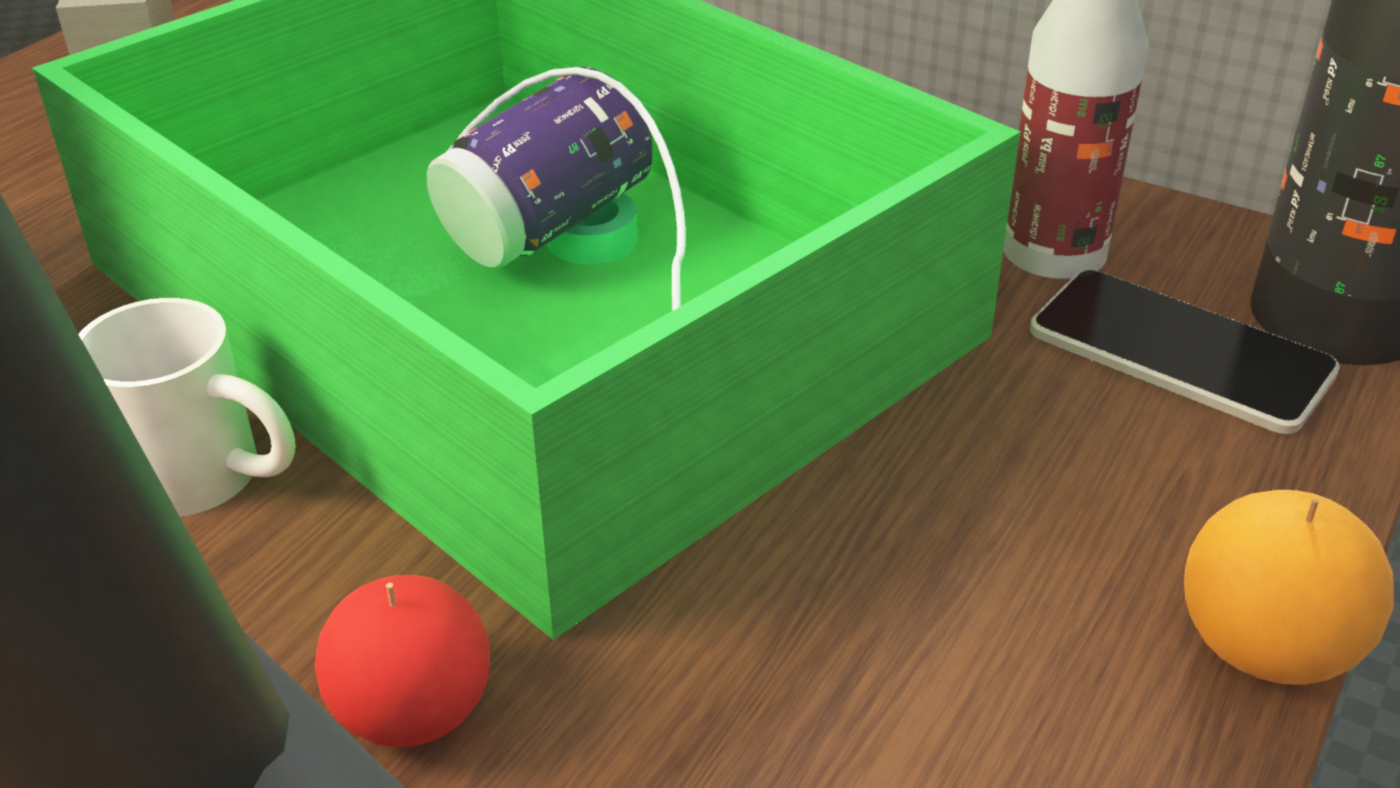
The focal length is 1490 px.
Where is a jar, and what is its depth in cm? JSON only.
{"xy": [539, 168], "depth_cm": 76.6}
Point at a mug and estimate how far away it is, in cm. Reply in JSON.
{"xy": [188, 402], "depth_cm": 64.3}
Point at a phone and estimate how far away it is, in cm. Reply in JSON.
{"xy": [1187, 350], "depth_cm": 75.6}
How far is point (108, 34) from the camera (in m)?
0.927
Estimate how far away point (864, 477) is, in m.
0.693
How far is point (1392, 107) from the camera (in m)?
0.676
